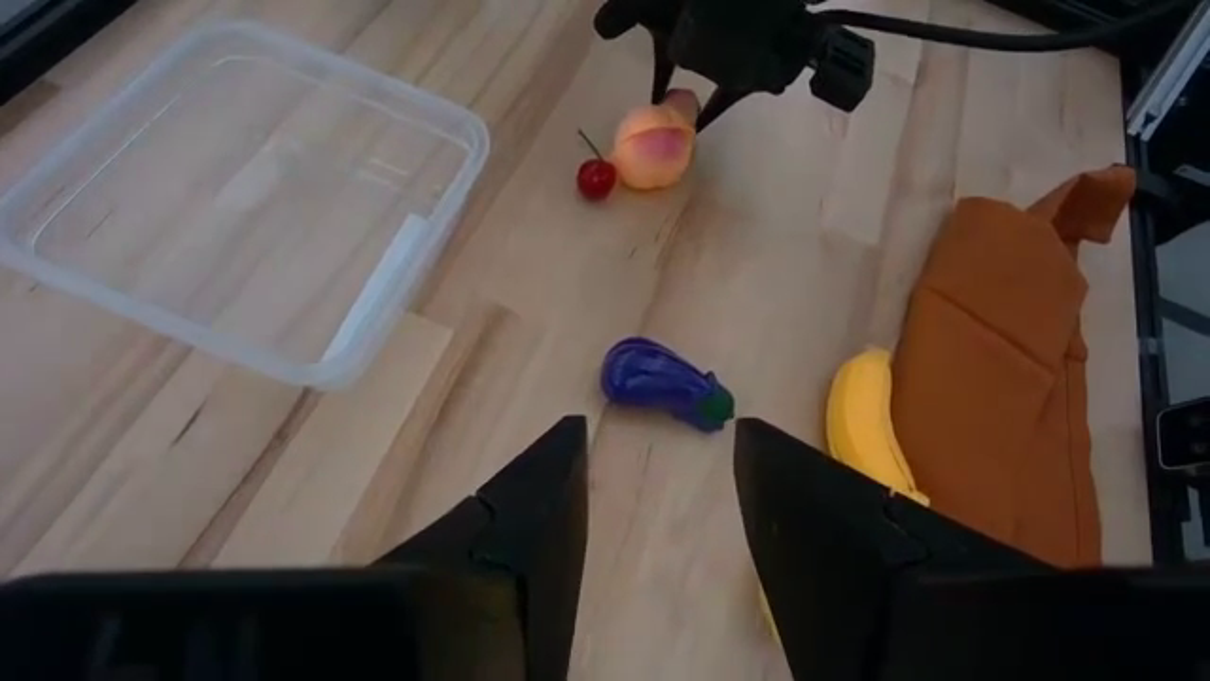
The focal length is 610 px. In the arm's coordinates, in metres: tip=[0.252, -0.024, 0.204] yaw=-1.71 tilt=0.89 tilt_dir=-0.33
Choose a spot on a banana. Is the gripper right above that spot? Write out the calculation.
Banana: at (863, 443)
Going straight down, the gripper lands at: (533, 605)
Offset right in the image: about 0.167 m
Offset up in the image: about 0.079 m
Image right, in the arm's axes = (cos(yaw), sin(yaw)) = (cos(-1.71), sin(-1.71)) = (-0.139, -0.990)
Image up, in the arm's axes = (-sin(yaw), cos(yaw)) = (0.990, -0.139)
Move = offset right * image right + offset up * image up = 0.167 * (-0.139, -0.990) + 0.079 * (0.990, -0.139) = (0.055, -0.176) m
New position = tip + move = (0.252, -0.024) + (0.055, -0.176) = (0.307, -0.200) m
Length of the move = sqrt(0.055^2 + (-0.176)^2) = 0.184 m
Lined up (within 0.02 m)? 0.184 >= 0.02, so no
